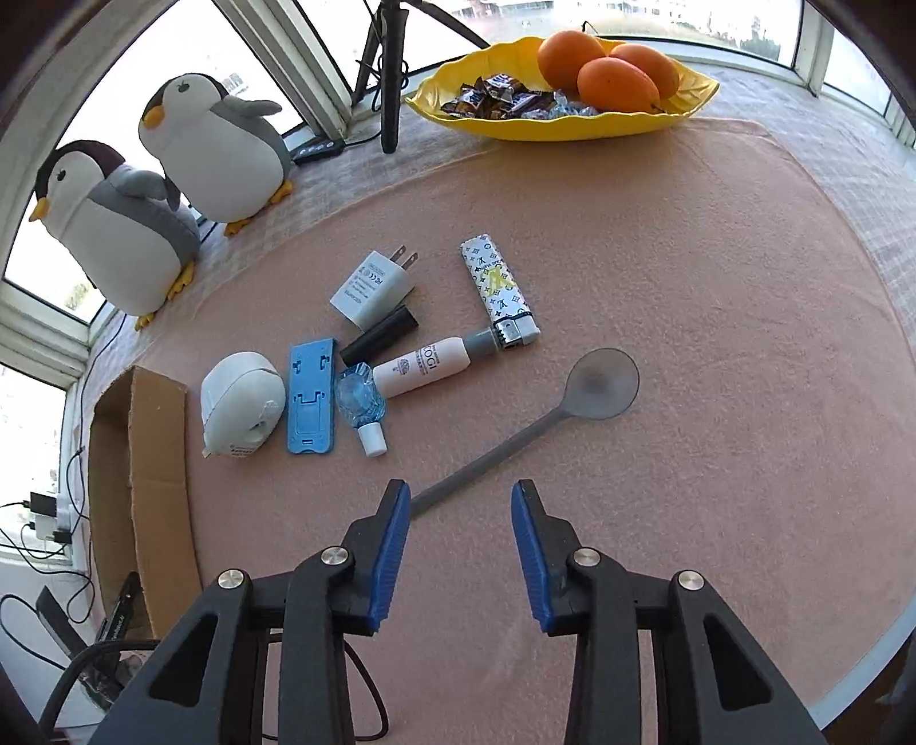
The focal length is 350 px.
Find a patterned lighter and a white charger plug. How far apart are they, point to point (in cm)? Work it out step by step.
Patterned lighter: at (510, 314), depth ≈ 19.5 cm
White charger plug: at (373, 290), depth ≈ 21.0 cm
Offset in the image plane ≈ 8.5 cm
Depth offset = 21.0 − 19.5 = 1.5 cm
Straight-line distance = √(offset in the image plane² + depth offset²) = √(8.5² + 1.5²) = 8.6 cm
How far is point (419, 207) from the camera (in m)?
0.249
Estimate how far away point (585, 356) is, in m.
0.188
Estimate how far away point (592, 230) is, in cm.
20.8
